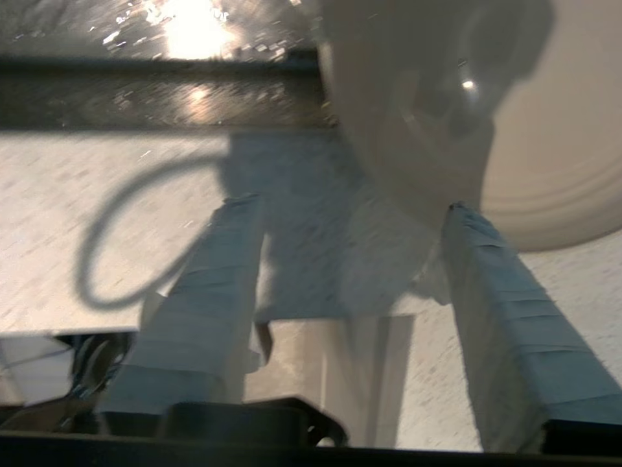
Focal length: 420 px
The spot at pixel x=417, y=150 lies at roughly 7.4 inches from the camera.
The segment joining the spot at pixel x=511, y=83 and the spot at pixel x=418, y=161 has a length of 2.2 inches.
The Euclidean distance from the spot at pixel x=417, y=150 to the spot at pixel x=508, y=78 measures 2.1 inches.
